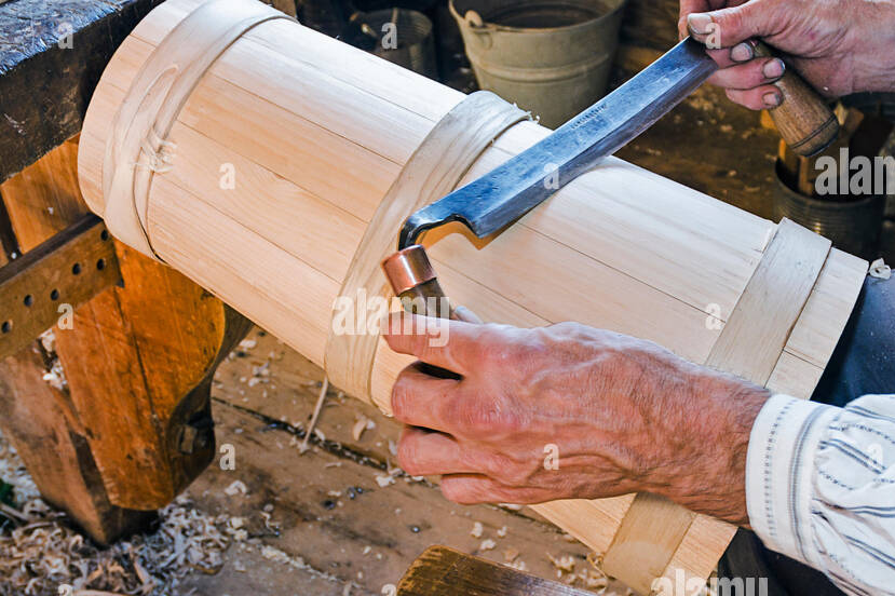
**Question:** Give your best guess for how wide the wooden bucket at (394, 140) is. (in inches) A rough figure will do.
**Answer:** 10 inches

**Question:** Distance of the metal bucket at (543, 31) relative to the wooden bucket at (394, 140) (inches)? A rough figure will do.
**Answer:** 43 inches

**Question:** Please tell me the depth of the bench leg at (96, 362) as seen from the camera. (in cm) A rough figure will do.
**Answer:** 150 centimeters

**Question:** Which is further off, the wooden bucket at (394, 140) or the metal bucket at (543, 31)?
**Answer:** The metal bucket

